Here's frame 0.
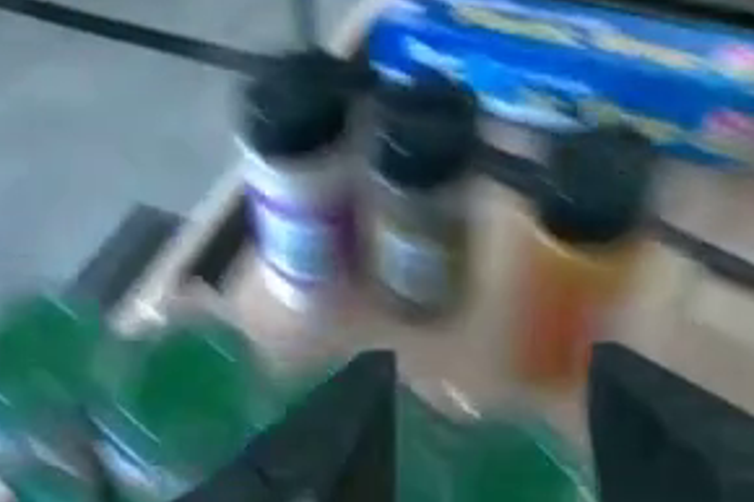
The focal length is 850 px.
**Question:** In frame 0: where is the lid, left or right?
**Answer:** right

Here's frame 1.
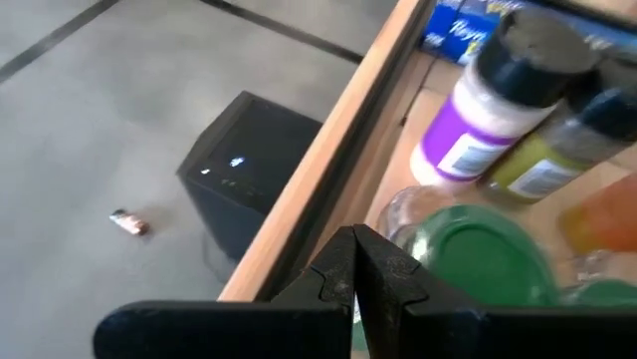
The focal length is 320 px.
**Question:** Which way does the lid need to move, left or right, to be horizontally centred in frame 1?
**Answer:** left

